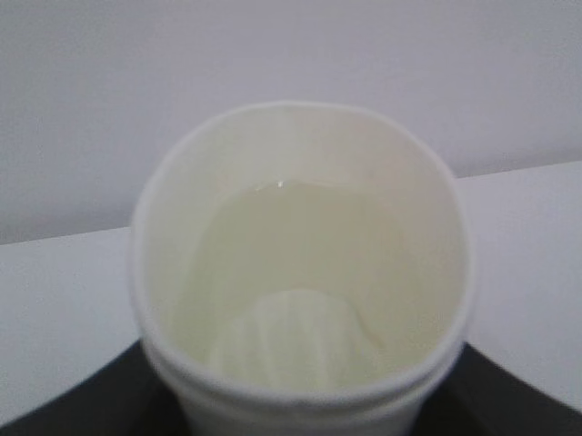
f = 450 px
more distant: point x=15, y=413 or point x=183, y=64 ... point x=183, y=64
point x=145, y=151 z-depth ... 308 mm
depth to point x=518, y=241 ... 300 mm
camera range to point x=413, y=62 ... 320 mm
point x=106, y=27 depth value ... 259 mm
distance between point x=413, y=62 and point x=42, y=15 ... 235 mm
